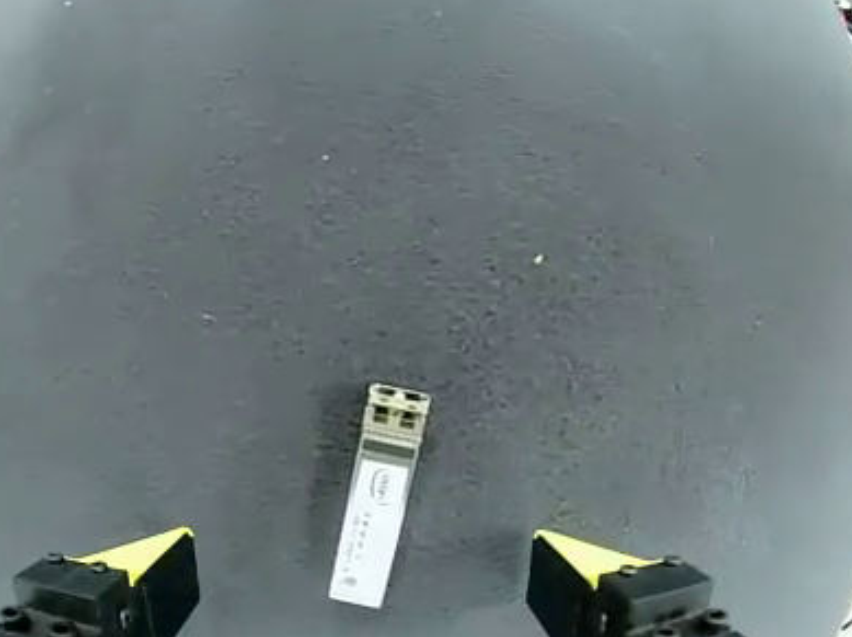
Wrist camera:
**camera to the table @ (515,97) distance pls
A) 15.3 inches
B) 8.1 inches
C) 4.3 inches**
C

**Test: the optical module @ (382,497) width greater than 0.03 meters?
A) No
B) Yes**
A

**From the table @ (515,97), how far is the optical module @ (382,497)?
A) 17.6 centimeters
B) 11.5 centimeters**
B

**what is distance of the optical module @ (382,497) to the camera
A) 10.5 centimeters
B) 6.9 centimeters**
A

